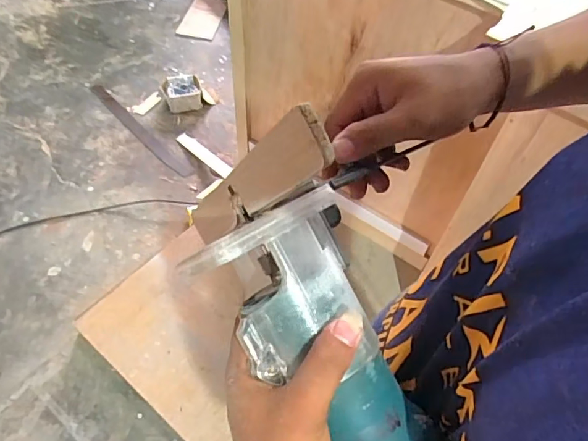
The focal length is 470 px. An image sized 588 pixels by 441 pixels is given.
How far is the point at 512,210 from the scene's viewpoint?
0.288 metres

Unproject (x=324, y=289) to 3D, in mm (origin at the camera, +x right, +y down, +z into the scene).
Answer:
(17, 39, 267)

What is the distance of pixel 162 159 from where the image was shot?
6.241 feet

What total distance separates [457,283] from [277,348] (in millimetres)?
126

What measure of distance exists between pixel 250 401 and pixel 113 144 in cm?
186.8

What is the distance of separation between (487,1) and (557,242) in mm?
789

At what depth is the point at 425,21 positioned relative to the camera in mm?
1030

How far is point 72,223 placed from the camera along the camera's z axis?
1696 mm

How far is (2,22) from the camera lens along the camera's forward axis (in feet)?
7.798

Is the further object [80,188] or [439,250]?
[80,188]

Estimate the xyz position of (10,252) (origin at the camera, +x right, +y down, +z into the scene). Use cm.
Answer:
(-96.3, 10.8, 160.9)

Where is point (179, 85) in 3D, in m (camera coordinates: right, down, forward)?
(-0.494, -0.582, 2.043)

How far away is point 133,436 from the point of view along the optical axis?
131.8cm

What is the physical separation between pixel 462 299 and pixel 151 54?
2.284m

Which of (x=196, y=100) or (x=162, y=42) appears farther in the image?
(x=162, y=42)

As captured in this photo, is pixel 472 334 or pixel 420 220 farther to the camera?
pixel 420 220

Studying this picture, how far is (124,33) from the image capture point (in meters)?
2.362

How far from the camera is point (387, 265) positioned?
1.641 metres

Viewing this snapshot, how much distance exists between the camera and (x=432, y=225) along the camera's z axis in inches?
56.55

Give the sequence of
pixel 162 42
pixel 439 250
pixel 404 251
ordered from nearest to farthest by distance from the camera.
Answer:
pixel 439 250 → pixel 404 251 → pixel 162 42

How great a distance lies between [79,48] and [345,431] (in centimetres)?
248.0

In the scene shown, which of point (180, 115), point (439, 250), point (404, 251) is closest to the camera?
point (439, 250)

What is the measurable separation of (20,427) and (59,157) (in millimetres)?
1008
